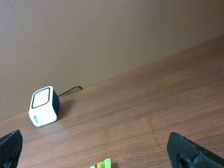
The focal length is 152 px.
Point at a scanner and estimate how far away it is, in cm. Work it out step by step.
Pixel: (43, 113)
Edges: (29, 112), (59, 100)
Size in the image = √((59 - 29)² + (112 - 100)²) = 32 px
True size ≈ 10.9 cm
Depth = focal length · true size / size in the image = 152 · 10.9 / 32 = 51.8 cm
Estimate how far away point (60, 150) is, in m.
0.375
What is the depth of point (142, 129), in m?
0.330
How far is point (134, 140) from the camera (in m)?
0.315
